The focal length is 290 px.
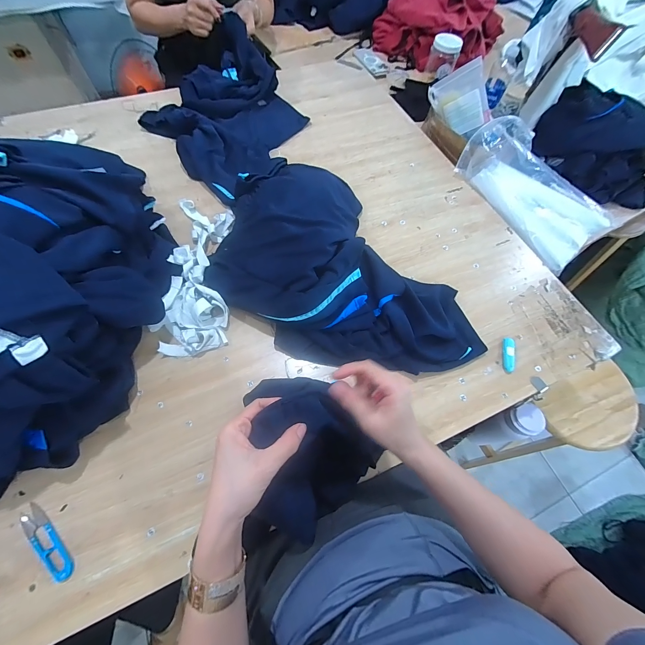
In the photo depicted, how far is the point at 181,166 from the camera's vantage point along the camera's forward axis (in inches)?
28.91

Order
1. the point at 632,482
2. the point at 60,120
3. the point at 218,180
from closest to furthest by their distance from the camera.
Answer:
the point at 218,180 < the point at 60,120 < the point at 632,482

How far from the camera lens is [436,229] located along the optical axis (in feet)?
2.234

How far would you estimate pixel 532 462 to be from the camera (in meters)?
1.161

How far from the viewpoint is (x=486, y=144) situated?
0.690 meters

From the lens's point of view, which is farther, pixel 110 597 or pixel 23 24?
pixel 23 24

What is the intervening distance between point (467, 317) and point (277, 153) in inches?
25.03

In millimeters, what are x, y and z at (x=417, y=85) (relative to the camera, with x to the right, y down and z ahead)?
(332, -830, 1010)

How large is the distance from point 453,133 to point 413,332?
600 millimetres

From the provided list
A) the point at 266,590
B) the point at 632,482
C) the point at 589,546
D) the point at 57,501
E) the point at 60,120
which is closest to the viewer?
the point at 266,590

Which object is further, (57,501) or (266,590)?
(57,501)

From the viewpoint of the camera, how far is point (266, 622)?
348 millimetres

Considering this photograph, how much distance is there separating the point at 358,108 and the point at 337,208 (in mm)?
469

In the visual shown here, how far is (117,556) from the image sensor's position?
0.405 metres

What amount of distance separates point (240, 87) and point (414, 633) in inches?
43.53

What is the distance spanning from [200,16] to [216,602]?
117.7cm

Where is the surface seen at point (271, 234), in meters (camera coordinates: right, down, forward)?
(-0.092, -0.160, 0.523)

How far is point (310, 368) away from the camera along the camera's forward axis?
0.528 meters

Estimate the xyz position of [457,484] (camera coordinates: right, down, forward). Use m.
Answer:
(0.147, 0.176, 0.313)

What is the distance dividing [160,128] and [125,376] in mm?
676

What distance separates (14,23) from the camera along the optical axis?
3.917ft

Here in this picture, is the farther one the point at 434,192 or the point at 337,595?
the point at 434,192

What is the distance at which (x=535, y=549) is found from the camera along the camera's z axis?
29.3cm
